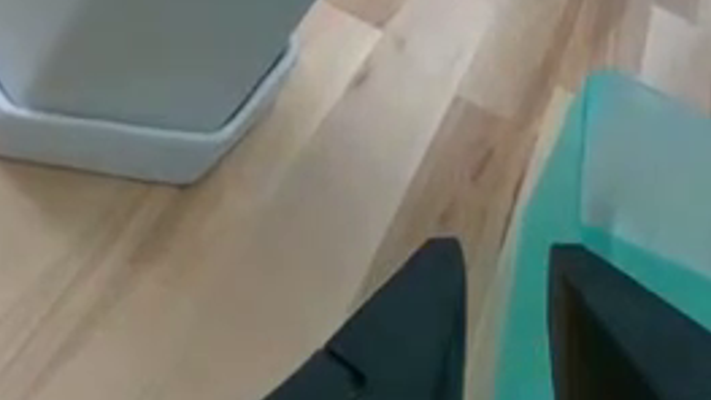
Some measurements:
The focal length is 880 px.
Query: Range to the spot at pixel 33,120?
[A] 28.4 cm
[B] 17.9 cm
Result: [A] 28.4 cm
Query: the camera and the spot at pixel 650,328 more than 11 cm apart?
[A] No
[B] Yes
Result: [A] No
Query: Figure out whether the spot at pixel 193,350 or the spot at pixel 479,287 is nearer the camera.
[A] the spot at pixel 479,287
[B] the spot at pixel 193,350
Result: [B] the spot at pixel 193,350
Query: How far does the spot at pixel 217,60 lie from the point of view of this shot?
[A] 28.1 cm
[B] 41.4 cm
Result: [A] 28.1 cm
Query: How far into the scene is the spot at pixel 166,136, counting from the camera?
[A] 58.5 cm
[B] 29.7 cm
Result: [B] 29.7 cm
